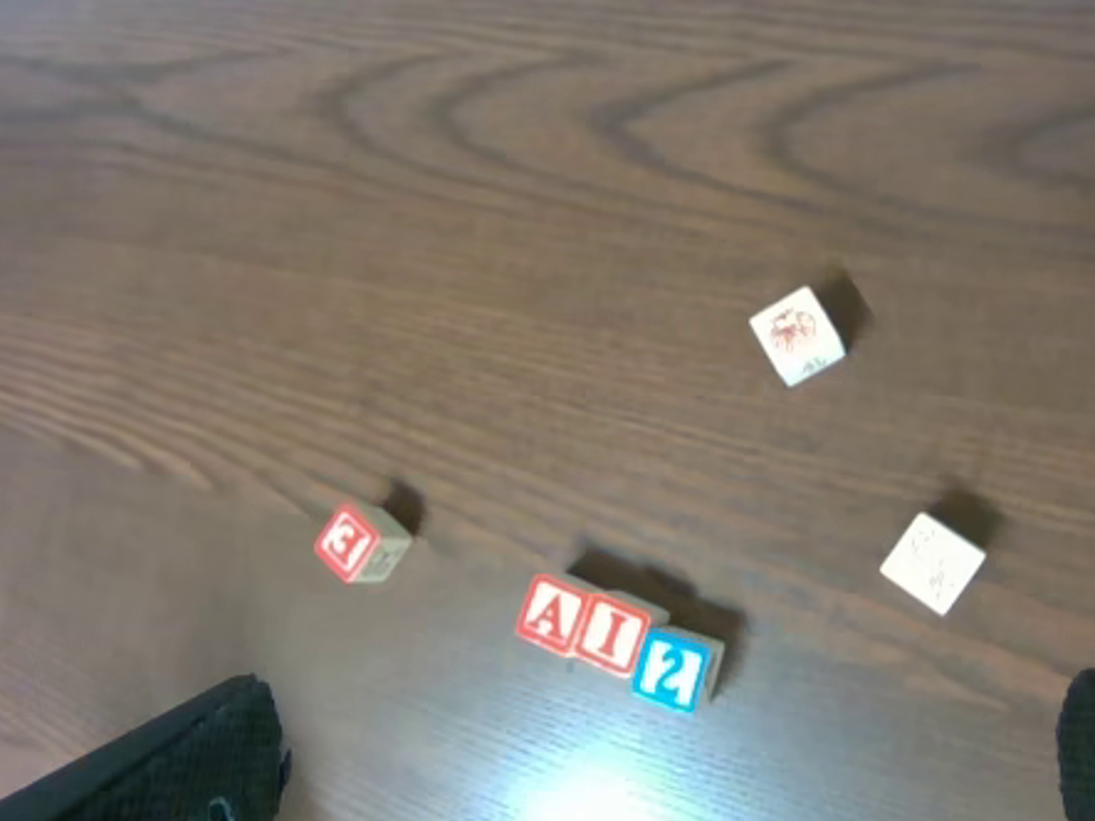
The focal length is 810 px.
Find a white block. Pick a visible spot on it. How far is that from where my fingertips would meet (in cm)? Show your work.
Where the fingertips would meet: at (655, 736), depth ≈ 9.5 cm
White block: at (930, 565), depth ≈ 32.0 cm
Forward = object depth - fingertip depth = 32.0 - 9.5 = 22.5 cm
Right of the fingertips ≈ 10.9 cm
Down from the fingertips ≈ 1.4 cm
Total distance = √(forward² + right² + down²) = √(22.5² + 10.9² + 1.4²) = 25.0 cm
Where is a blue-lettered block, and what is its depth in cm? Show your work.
Pixel: (678, 666)
Edge pixels: (665, 706), (689, 633)
Span in the image = √((689 - 665)² + (706 - 633)²) = 77 px
Real span ≈ 3.3 cm
Depth = focal length × real span / span in the image = 810 × 3.3 / 77 = 34.7 cm
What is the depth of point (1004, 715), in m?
0.329
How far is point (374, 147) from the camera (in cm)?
48.3
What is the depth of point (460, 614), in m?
0.416
